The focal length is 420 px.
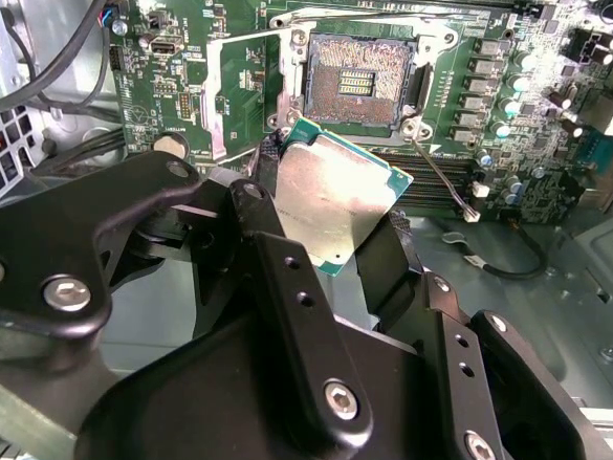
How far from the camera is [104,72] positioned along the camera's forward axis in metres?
0.246

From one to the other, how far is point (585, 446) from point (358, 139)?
20.6cm

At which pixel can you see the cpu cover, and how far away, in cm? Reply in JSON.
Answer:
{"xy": [214, 84], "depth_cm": 24.2}

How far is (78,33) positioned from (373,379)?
0.660ft

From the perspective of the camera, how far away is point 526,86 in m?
0.240

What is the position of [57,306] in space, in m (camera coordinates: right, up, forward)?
(-0.037, -0.011, 0.060)

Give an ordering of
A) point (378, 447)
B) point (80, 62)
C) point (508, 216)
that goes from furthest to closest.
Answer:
point (508, 216) → point (80, 62) → point (378, 447)

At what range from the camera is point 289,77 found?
0.234 metres

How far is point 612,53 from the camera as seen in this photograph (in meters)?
0.224

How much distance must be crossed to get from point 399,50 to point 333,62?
1.46 inches

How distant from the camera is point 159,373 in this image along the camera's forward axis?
6.2cm

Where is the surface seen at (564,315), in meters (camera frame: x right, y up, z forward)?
(0.144, -0.048, 0.233)

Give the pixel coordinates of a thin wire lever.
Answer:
(452, 190)

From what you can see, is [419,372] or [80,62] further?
[80,62]

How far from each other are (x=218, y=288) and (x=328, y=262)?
0.061 metres

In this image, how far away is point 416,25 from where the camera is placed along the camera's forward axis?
220 mm

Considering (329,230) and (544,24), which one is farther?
(544,24)

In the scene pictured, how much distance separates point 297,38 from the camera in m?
0.222

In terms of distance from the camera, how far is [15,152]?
250 millimetres
